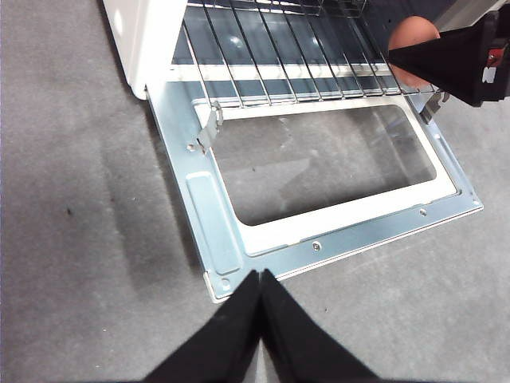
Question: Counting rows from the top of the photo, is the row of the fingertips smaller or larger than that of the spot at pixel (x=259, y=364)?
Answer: The row number is smaller for the fingertips.

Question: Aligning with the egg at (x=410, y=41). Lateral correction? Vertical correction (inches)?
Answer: Depth aside, aligning with the egg at (x=410, y=41) needs a move of 5.0 inches right and 3.3 inches up.

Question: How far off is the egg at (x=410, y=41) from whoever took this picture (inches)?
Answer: The egg at (x=410, y=41) has a depth from the camera of 12.3 inches.

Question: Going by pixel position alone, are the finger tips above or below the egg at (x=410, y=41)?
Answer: The finger tips appear below the egg at (x=410, y=41) in the picture.

